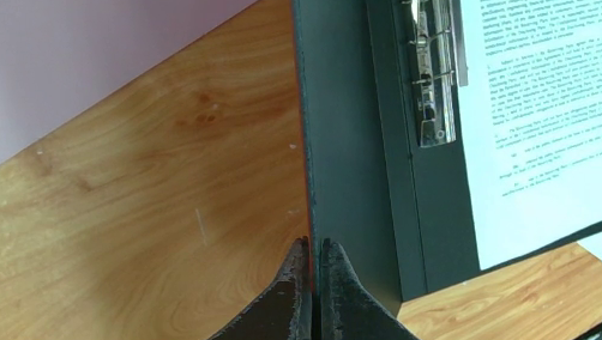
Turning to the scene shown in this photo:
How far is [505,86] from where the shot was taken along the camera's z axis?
1.135 ft

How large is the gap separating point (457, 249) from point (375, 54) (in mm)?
146

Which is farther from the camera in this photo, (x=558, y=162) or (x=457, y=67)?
(x=558, y=162)

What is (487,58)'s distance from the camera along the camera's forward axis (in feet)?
1.108

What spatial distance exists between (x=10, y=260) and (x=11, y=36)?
11.2 centimetres

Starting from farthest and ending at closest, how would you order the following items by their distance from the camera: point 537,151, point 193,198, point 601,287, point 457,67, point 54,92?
point 601,287 → point 537,151 → point 457,67 → point 193,198 → point 54,92

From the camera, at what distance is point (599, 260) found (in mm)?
409

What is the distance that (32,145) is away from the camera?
26.5 centimetres

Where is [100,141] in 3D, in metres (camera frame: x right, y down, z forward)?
(-0.104, -0.014, 0.275)

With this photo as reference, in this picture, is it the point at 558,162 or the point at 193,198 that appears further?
the point at 558,162

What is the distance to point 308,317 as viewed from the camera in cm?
9.1

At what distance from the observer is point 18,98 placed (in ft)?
0.854

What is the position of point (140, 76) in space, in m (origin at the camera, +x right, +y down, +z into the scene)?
(-0.084, -0.049, 0.277)

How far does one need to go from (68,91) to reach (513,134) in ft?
0.915

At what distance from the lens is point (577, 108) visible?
14.67 inches

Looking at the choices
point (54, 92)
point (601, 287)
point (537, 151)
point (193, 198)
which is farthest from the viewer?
point (601, 287)

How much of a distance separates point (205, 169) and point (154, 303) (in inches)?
3.23

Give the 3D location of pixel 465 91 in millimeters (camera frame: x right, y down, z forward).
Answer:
(108, -51, 336)

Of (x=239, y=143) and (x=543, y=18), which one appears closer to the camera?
(x=239, y=143)

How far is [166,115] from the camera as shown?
0.932 feet

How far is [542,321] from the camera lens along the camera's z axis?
1.306 feet

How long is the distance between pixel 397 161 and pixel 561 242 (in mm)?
166

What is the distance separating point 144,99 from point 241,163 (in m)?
0.063
